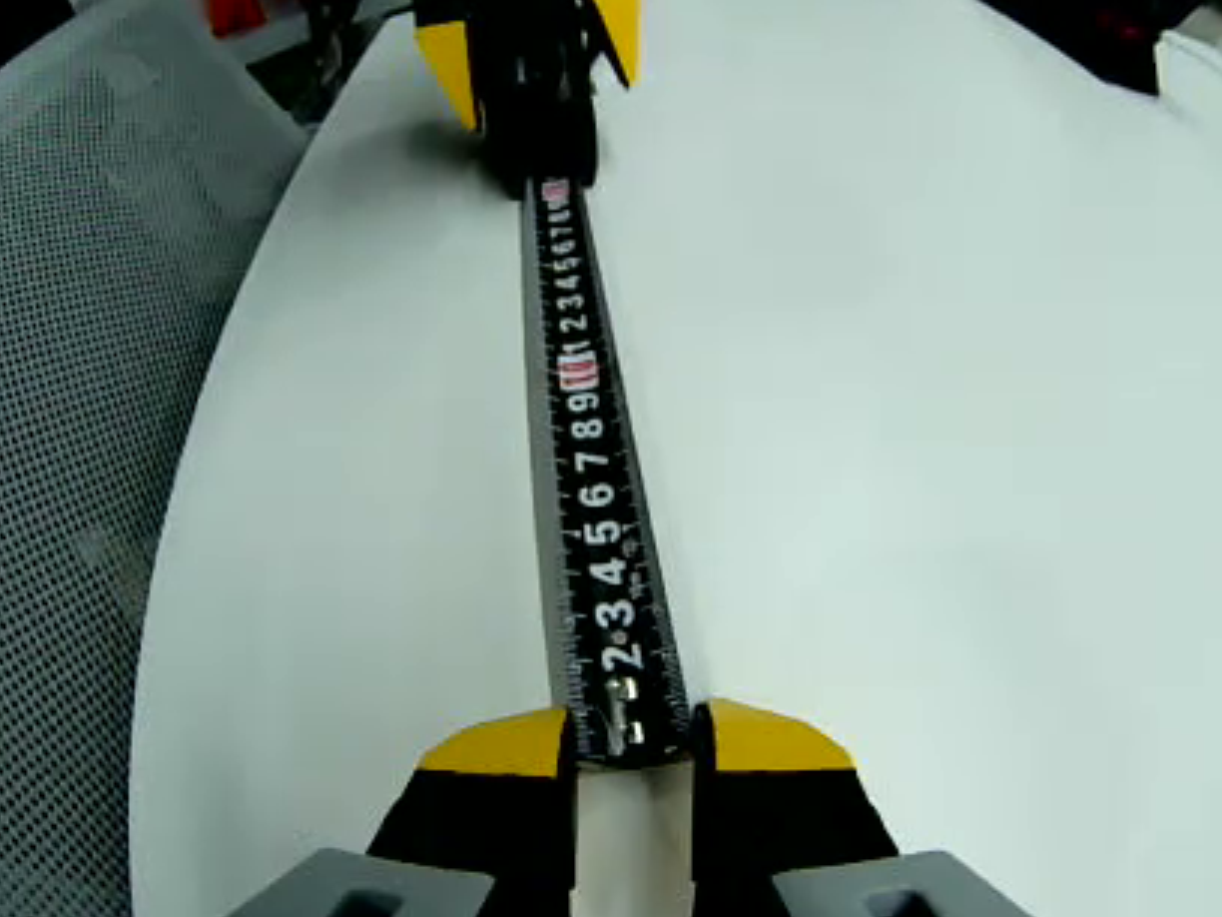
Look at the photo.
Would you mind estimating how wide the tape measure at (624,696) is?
2.5 cm
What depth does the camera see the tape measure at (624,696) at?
11.5 cm
